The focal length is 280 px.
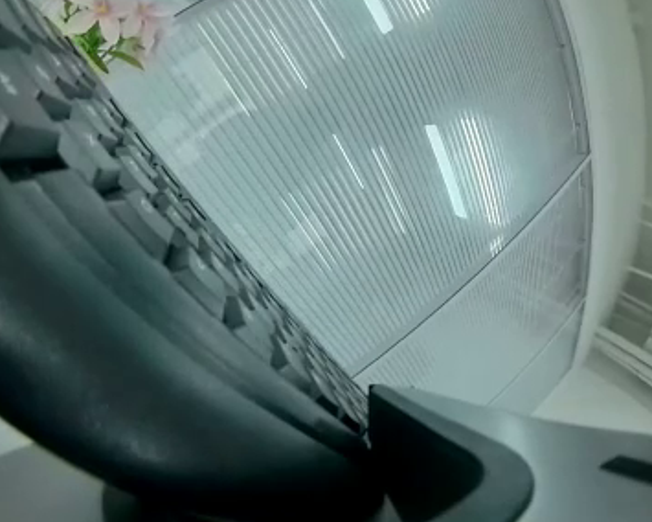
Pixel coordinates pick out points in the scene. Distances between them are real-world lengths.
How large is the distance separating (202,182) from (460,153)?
694mm

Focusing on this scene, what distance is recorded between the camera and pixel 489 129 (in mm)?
750

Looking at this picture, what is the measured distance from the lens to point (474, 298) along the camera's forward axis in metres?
0.983

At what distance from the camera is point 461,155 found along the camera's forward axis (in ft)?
2.430

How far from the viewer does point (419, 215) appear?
0.756m

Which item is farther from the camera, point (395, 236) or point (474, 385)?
point (474, 385)

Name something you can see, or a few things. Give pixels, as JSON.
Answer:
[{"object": "keyboard", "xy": [0, 243]}]

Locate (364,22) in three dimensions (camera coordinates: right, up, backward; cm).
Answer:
(9.3, 54.3, -51.4)

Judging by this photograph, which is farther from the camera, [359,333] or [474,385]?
[474,385]

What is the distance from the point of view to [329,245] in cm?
68.1

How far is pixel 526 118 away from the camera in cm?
79.8

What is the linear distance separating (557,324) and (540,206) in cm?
100.8

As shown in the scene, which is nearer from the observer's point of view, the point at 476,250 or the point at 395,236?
the point at 395,236

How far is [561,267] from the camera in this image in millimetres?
1235

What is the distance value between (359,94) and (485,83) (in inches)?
17.74

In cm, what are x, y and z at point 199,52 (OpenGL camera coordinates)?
(-24.1, 40.1, -42.6)

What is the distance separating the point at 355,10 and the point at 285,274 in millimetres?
644

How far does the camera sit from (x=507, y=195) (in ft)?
2.870
